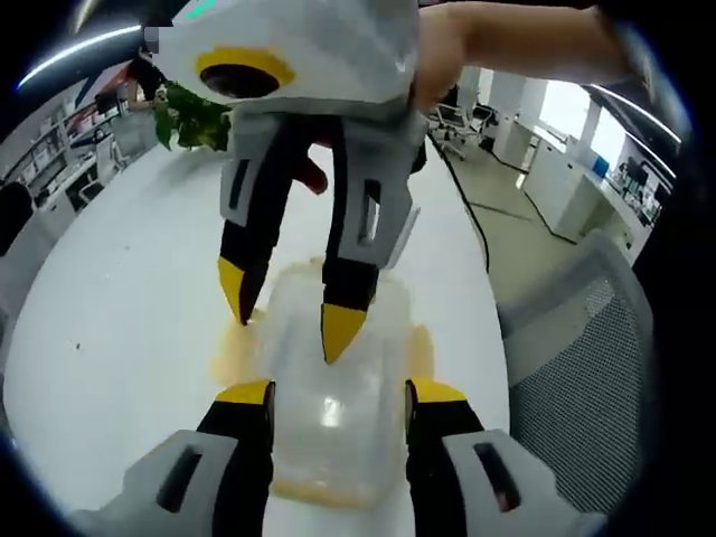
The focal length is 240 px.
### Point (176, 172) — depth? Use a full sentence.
From where the picture was taken, point (176, 172) is about 19.2 in away.

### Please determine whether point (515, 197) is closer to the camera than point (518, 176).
yes

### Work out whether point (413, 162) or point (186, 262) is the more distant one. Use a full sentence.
When point (413, 162) and point (186, 262) are compared by camera distance, the farther is point (186, 262).

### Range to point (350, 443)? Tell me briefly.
By my estimate, point (350, 443) is 6.6 in from the camera.

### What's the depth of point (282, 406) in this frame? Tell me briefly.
The camera's distance to point (282, 406) comes out to 7.3 in.

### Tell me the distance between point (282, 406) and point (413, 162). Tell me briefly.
The Euclidean distance from point (282, 406) to point (413, 162) measures 8.4 in.

